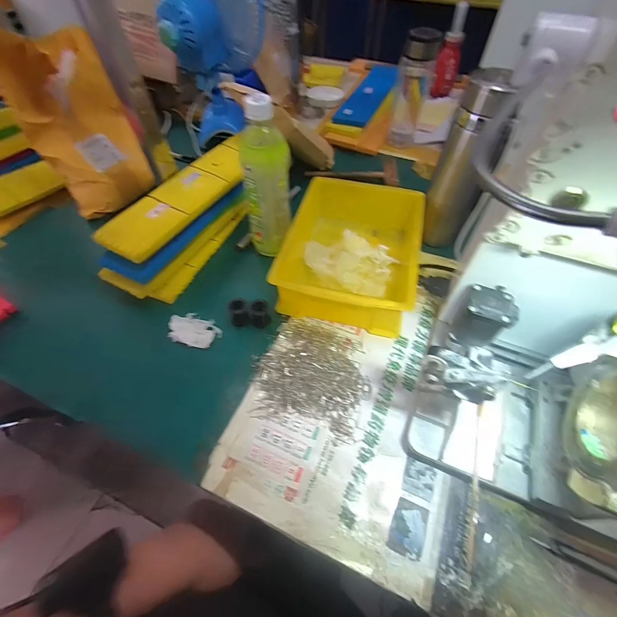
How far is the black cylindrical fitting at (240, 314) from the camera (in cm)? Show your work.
Endpoints: (239, 298), (239, 327)
Physical size ~ 3.9 cm
Apparent size = 327 - 298 = 29 px
Focal length ~ 320 px
Depth = focal length * physical size / apparent size = 320 * 3.9 / 29 = 43.0 cm
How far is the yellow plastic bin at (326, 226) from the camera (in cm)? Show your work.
Endpoints: (270, 266), (416, 297)
Physical size ~ 22.2 cm
Apparent size = sqrt((416 - 270)**2 + (297 - 266)**2) = 149 px
Depth = focal length * physical size / apparent size = 320 * 22.2 / 149 = 47.7 cm
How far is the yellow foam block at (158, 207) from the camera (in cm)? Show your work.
Endpoints: (94, 241), (238, 138)
Physical size ~ 26.8 cm
Apparent size = sqrt((238 - 94)**2 + (241 - 138)**2) = 177 px
Depth = focal length * physical size / apparent size = 320 * 26.8 / 177 = 48.5 cm
